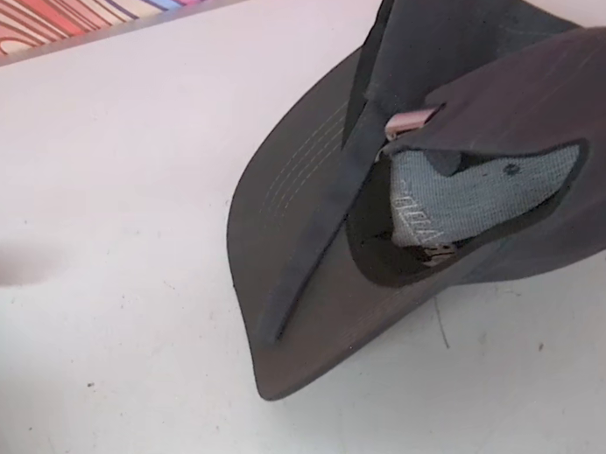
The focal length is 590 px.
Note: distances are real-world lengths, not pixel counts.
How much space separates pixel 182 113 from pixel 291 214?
15.2 centimetres

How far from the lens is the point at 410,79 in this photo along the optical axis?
1.146 feet

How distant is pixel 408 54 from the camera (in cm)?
35.1

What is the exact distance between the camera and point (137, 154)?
0.44 metres

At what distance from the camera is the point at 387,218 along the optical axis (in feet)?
1.15

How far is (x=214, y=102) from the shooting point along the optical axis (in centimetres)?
45.5

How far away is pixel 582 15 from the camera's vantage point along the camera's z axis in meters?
0.41

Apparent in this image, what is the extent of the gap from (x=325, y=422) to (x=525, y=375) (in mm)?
100

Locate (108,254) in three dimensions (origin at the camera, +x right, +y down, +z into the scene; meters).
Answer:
(-0.137, 0.019, 0.400)

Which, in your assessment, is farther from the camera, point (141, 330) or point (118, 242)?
point (118, 242)

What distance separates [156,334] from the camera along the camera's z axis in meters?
0.36

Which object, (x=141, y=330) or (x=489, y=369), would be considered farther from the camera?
(x=141, y=330)

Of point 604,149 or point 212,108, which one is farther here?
point 212,108

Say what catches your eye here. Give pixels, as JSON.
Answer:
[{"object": "grey cap", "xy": [466, 185]}]

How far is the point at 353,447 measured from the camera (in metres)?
0.29

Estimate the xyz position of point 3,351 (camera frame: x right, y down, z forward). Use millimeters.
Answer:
(-206, 79, 375)

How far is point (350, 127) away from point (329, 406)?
5.77 inches

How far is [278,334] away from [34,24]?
40.9cm
